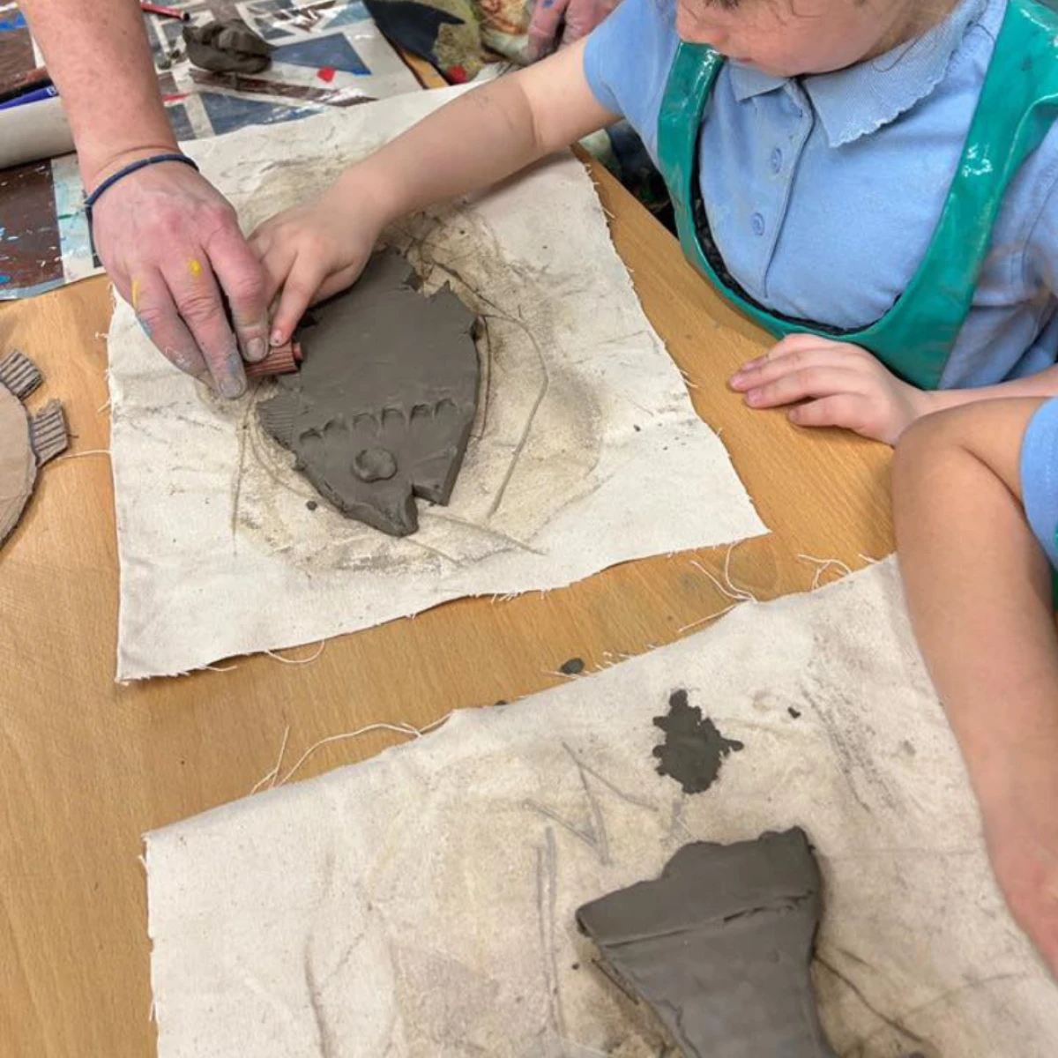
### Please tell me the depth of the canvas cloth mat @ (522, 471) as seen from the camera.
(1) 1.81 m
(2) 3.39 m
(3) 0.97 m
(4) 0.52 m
3

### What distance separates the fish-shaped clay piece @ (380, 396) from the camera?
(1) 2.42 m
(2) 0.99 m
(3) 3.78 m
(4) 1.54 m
2

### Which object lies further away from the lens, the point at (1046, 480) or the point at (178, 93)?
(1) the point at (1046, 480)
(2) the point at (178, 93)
2

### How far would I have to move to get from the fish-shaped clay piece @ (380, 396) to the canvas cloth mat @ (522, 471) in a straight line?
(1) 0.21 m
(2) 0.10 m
2

